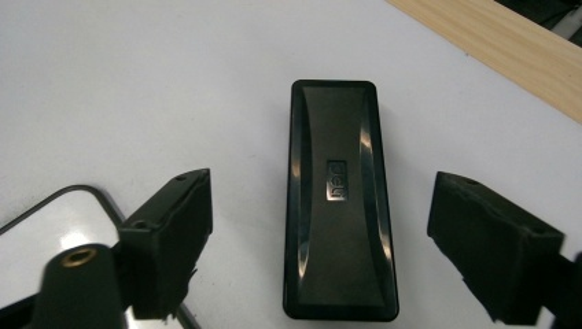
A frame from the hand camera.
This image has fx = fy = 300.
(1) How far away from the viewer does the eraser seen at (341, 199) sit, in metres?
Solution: 0.142 metres
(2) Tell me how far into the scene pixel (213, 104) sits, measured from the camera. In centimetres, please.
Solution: 20.0 centimetres
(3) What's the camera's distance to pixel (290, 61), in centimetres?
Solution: 21.5 centimetres
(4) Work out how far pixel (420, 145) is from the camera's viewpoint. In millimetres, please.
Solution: 186 millimetres
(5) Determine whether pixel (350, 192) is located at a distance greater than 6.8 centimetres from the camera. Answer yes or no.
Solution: Yes
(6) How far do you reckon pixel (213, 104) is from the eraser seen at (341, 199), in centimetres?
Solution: 11.1 centimetres
